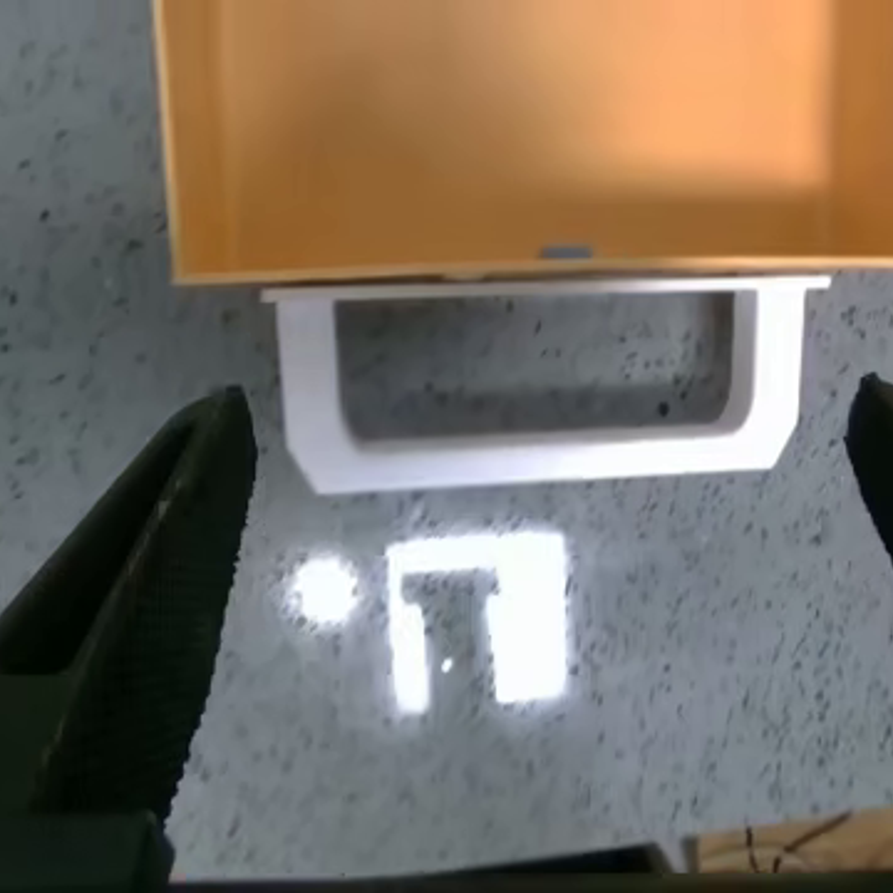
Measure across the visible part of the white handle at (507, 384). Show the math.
True size ≈ 14.5 cm
Opposite edges: (283, 390), (797, 378)
Size in the image = √((797 - 283)² + (390 - 378)²) = 514 px
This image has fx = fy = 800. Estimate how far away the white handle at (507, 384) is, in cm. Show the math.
Depth = focal length · true size / size in the image = 800 · 14.5 / 514 = 22.6 cm
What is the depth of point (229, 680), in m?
0.257
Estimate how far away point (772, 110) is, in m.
0.256
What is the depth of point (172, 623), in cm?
8.8
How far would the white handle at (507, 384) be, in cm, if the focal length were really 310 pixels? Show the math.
Depth = focal length · true size / size in the image = 310 · 14.5 / 514 = 8.7 cm
